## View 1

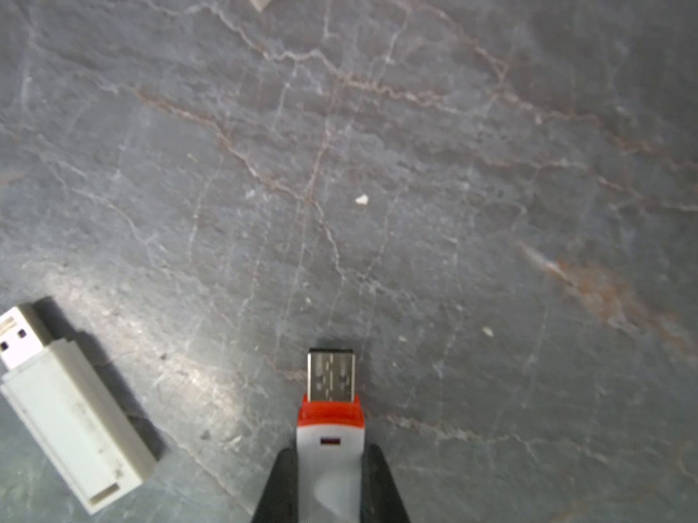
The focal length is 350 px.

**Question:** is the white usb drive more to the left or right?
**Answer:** left

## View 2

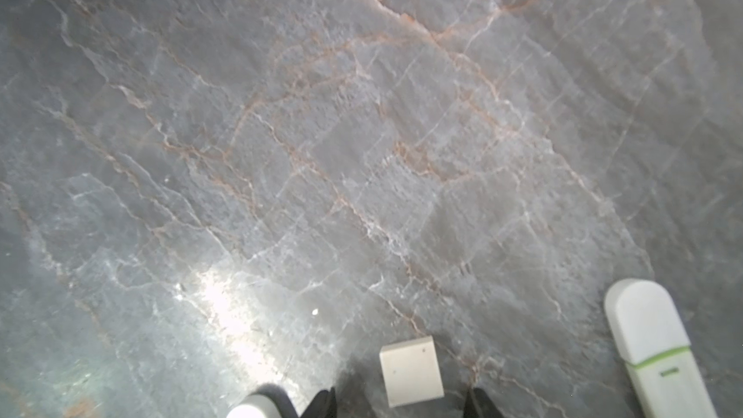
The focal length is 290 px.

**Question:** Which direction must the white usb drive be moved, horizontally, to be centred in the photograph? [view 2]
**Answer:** left

